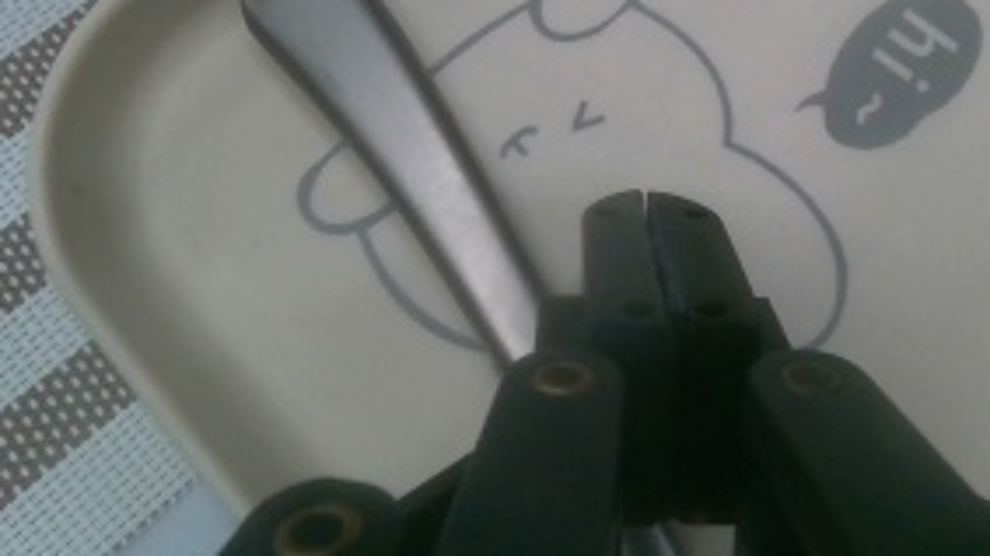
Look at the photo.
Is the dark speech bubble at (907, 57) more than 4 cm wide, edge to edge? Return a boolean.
false

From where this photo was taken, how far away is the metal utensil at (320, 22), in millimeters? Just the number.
117

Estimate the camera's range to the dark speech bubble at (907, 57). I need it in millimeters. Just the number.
121

